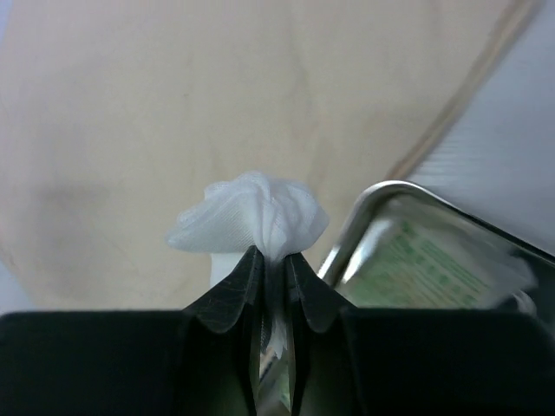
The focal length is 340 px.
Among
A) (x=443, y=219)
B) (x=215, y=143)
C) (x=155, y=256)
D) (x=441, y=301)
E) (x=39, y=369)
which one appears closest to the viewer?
(x=39, y=369)

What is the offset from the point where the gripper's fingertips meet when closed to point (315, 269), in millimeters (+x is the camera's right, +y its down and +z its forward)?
(36, 34, 134)

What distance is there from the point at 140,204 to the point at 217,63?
17.9 centimetres

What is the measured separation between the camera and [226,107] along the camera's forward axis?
328 millimetres

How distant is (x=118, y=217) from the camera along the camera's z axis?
41.1 cm

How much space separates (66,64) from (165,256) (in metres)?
0.310

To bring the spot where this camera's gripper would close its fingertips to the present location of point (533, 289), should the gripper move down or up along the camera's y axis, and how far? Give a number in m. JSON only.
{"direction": "down", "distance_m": 0.031}

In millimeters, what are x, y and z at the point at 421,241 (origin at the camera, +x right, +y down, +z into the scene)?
(98, 23, 230)

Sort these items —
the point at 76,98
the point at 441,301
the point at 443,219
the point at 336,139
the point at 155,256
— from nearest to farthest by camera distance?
the point at 441,301
the point at 443,219
the point at 336,139
the point at 155,256
the point at 76,98

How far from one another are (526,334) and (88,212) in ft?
1.601

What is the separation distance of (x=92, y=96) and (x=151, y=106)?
113mm

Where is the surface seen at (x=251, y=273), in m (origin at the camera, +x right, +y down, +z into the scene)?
(-0.007, 0.021, 0.107)

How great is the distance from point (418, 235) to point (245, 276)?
0.168 metres

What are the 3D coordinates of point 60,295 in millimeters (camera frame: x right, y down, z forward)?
(-307, 126, 481)

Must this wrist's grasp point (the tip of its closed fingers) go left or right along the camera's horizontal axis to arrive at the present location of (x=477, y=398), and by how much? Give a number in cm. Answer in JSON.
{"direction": "right", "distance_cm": 2.0}

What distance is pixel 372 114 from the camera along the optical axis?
0.853ft

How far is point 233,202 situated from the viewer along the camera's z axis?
12.3cm

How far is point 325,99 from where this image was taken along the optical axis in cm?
27.9

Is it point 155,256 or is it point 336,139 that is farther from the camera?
point 155,256

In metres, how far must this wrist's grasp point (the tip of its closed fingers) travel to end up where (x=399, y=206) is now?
0.137

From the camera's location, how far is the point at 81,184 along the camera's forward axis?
44.8 cm

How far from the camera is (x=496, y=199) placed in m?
0.222

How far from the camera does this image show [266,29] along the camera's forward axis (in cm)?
30.5

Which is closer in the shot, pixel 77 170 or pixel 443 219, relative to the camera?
pixel 443 219

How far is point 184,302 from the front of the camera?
360mm

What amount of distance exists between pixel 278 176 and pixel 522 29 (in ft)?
0.643

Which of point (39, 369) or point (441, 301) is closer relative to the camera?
point (39, 369)
